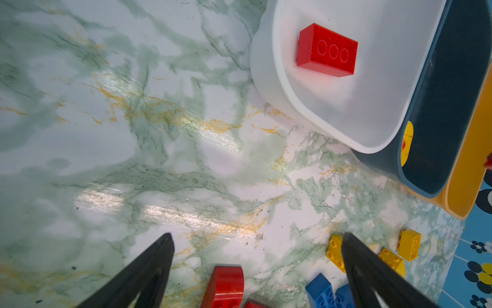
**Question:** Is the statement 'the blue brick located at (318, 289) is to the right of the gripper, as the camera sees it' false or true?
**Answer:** true

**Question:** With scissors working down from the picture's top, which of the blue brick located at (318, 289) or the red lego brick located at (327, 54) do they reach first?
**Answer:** the red lego brick

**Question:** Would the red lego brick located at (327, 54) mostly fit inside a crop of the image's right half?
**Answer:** yes

